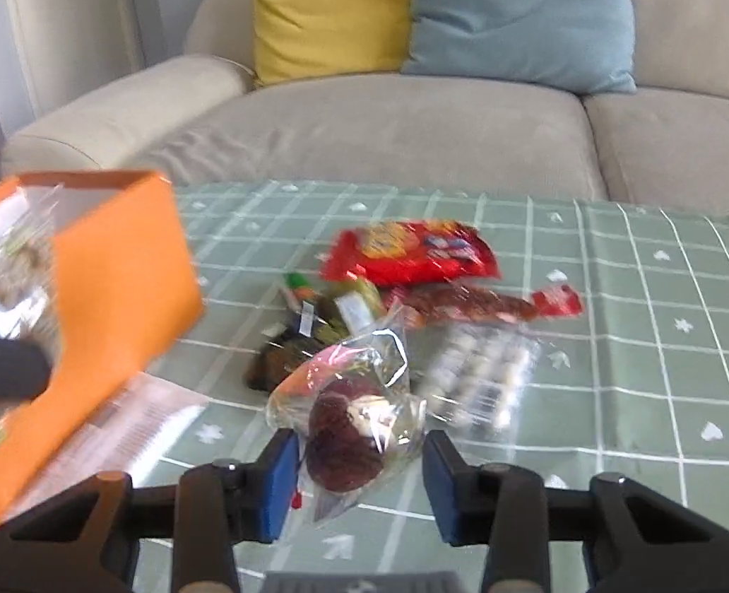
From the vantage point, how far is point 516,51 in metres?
0.857

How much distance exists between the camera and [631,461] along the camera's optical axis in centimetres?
24.0

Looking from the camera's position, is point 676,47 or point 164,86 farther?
point 164,86

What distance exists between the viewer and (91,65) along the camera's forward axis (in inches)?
92.79

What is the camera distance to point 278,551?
0.223 m

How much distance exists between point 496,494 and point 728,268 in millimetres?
406

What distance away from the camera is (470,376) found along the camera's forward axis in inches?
11.32

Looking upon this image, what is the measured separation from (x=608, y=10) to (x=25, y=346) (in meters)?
1.011

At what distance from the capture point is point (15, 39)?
71.20 inches

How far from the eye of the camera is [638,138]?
24.39 inches

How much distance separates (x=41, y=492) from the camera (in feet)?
0.828

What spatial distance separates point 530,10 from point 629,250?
0.648m

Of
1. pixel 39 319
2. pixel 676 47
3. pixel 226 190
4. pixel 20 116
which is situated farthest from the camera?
pixel 20 116

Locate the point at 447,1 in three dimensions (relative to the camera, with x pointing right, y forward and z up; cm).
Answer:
(15.8, 89.3, 56.6)

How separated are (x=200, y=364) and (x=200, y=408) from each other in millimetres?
45

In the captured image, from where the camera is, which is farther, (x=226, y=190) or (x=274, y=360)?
(x=226, y=190)

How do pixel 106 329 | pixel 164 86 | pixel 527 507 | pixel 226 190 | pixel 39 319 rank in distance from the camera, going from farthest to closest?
pixel 164 86, pixel 226 190, pixel 106 329, pixel 39 319, pixel 527 507

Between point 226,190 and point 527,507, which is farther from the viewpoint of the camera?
point 226,190

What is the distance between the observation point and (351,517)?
0.775ft

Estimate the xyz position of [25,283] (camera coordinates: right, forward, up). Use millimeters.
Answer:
(-102, 137, 5)

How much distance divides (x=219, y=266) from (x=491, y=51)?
2.290ft

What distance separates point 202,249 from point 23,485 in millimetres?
280

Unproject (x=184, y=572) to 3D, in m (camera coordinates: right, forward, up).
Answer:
(-0.023, 0.059, -0.035)
